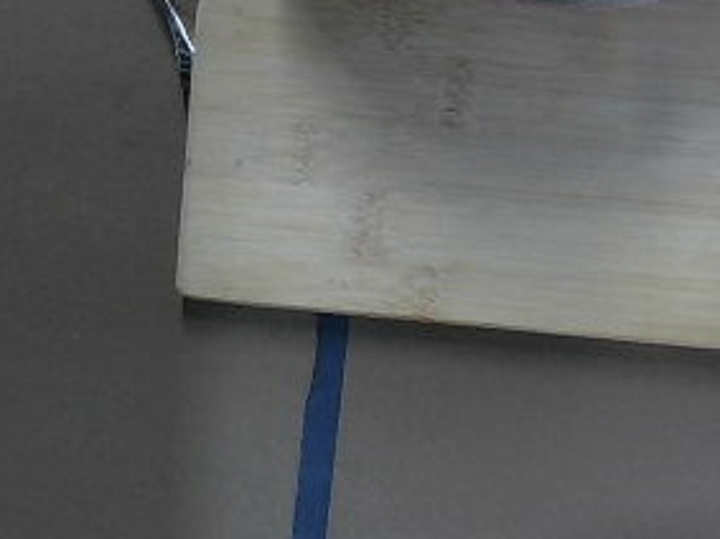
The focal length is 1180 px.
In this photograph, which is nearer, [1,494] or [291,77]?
[291,77]

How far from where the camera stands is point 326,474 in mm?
337

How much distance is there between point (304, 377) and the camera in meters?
0.334

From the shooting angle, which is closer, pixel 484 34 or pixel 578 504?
pixel 484 34

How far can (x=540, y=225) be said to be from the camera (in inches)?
12.66

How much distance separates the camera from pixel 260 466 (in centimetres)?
33.7

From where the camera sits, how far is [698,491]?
336 millimetres

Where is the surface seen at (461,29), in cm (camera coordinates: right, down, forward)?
(2.8, -6.5, 31.5)

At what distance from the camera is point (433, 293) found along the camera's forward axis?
32.4 centimetres

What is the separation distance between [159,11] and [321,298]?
9.2cm

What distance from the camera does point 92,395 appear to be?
0.336 metres

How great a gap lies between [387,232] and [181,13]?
0.084m

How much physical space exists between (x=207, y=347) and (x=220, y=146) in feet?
0.189

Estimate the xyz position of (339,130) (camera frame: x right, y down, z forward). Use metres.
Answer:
(-0.006, -0.038, 0.318)

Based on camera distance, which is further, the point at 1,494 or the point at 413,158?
the point at 1,494

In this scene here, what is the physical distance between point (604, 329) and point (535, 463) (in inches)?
1.71

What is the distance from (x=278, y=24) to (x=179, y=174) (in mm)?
51

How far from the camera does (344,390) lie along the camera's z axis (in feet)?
1.098

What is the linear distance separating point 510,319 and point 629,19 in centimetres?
8.8

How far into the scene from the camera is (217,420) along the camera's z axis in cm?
33.6

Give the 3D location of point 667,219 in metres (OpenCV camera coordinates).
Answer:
(0.084, -0.014, 0.322)
